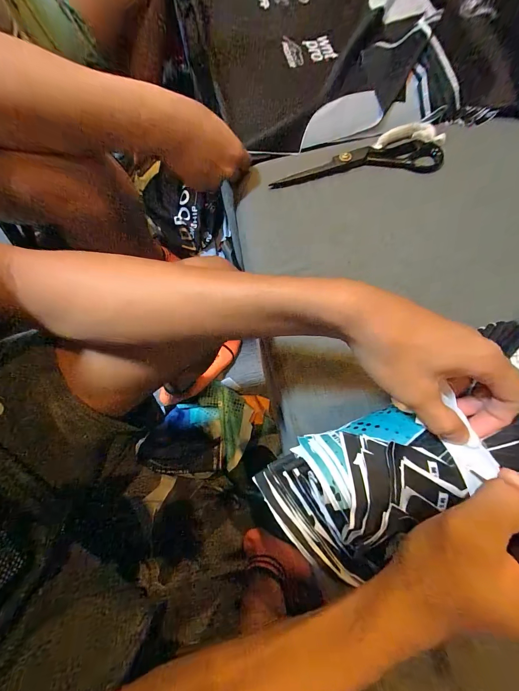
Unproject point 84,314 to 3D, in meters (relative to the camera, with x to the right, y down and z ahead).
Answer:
(-0.124, -0.022, 0.203)

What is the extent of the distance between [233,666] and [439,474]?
0.176m

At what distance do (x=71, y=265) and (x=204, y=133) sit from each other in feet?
0.789

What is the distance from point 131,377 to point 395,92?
545 mm

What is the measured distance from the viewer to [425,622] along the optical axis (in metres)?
0.151

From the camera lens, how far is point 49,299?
0.664 ft

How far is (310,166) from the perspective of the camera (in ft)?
1.306

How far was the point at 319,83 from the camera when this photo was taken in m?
0.506

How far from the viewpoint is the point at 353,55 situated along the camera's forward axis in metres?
0.452

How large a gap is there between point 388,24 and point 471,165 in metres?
0.307

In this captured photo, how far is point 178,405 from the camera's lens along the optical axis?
26.02 inches

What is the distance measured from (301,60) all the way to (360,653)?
2.318ft

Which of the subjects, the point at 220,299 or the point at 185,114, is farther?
the point at 185,114

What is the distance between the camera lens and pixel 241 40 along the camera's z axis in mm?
649

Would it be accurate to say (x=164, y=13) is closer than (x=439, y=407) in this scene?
No

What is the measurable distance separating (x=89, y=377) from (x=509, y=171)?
62.3 centimetres

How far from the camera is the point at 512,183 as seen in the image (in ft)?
1.458

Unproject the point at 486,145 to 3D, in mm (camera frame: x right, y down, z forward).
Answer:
(314, -277, 397)

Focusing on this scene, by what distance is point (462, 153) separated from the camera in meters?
0.392

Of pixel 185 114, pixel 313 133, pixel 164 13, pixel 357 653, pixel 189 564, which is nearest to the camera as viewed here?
pixel 357 653

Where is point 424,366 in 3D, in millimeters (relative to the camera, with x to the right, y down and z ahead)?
(97, 12, 169)

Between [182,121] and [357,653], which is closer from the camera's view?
[357,653]

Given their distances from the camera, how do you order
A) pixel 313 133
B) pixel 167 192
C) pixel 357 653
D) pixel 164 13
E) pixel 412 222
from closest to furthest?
pixel 357 653, pixel 313 133, pixel 412 222, pixel 167 192, pixel 164 13
